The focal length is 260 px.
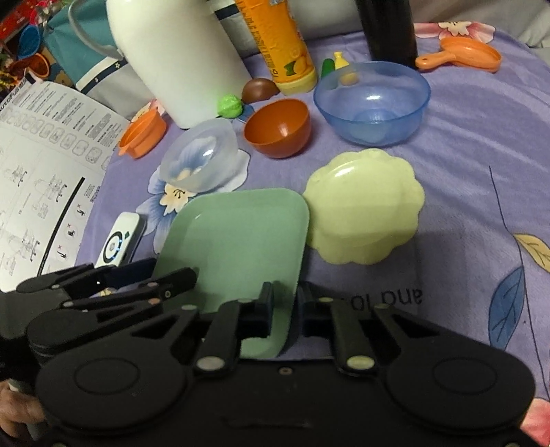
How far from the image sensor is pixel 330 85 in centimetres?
21.8

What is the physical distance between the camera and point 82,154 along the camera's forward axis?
1.401 ft

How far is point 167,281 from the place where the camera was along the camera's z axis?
6.77 inches

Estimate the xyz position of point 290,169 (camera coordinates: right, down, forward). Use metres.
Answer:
(0.005, -0.053, 0.232)

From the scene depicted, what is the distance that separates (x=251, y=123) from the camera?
0.785 feet

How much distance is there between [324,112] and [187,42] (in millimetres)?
218

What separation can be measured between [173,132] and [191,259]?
276 millimetres

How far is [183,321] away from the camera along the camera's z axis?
0.075 meters

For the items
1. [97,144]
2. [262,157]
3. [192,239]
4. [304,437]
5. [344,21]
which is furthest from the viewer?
[97,144]

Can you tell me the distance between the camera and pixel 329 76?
0.214 m

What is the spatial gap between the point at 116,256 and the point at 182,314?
234 millimetres

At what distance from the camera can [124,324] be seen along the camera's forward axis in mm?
111

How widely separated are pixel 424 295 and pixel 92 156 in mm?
641

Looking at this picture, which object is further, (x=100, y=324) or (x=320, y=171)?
(x=320, y=171)

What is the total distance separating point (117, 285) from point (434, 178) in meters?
0.276

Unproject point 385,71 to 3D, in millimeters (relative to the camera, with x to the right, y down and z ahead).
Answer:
(102, -157, 210)

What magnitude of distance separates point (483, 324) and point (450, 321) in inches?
0.95

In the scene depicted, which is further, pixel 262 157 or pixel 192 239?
pixel 262 157

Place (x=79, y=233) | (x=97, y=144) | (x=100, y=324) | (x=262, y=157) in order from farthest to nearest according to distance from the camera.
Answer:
1. (x=97, y=144)
2. (x=79, y=233)
3. (x=262, y=157)
4. (x=100, y=324)

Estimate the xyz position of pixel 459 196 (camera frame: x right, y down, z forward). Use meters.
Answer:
(0.131, -0.023, 0.158)

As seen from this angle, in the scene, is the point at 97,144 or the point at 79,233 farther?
the point at 97,144

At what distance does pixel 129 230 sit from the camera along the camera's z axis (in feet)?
0.856

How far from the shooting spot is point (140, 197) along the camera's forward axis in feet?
1.040
